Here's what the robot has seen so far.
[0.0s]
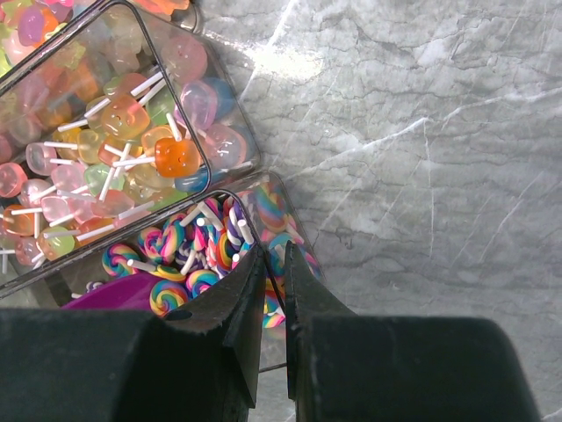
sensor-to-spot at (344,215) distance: 0.182 meters
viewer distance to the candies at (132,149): 0.197 meters
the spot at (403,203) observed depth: 0.173 meters
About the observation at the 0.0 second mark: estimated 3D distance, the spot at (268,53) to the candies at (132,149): 0.094 meters
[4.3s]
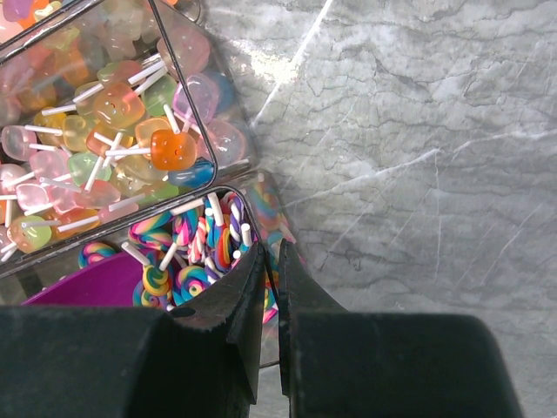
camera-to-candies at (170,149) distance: 0.162 meters
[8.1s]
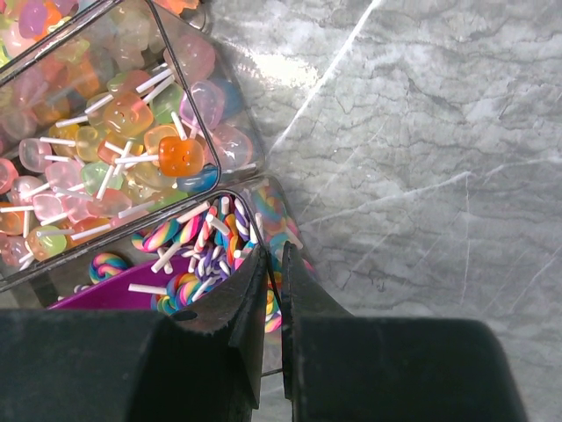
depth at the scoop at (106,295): 0.187 meters
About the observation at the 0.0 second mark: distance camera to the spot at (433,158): 0.164 meters
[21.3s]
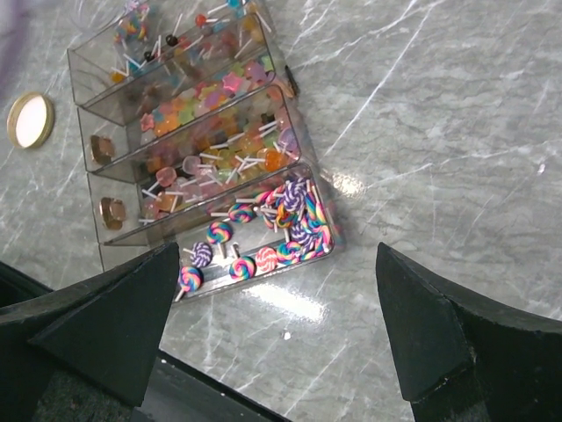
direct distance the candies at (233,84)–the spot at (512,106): 0.268 meters
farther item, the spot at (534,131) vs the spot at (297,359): the spot at (297,359)
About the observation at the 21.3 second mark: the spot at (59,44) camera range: 0.508 meters
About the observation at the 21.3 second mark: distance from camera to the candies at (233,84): 0.375 meters
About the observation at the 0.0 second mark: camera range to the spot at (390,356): 0.031 meters
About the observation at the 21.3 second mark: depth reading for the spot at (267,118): 0.353 meters
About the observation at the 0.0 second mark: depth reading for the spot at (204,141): 0.173 meters
